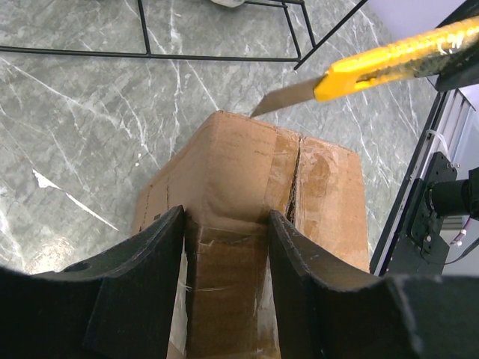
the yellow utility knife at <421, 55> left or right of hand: Right.
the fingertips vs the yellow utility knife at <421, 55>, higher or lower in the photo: Lower.
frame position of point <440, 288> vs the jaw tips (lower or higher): Lower.
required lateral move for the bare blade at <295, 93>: Right.
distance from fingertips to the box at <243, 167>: 2.8 cm.
